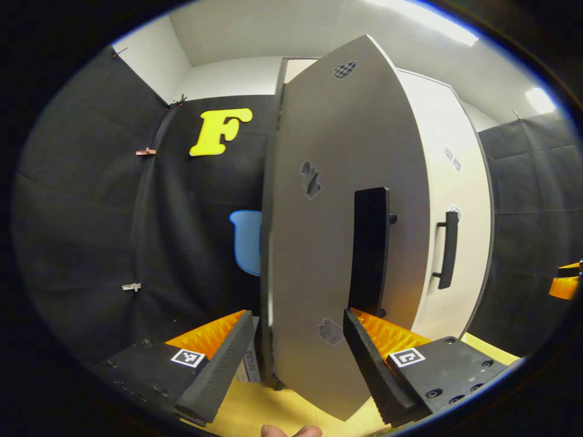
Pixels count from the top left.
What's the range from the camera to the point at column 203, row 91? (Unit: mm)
Depth: 920mm.
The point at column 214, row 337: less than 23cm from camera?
Yes
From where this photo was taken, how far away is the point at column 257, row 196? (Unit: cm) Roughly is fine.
That's 84cm.
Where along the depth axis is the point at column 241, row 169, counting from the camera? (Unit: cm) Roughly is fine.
About 85cm from the camera.
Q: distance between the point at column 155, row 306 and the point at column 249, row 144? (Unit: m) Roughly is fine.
Straight line: 1.03m.
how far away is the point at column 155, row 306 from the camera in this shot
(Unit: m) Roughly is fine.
I'd say 0.69m.
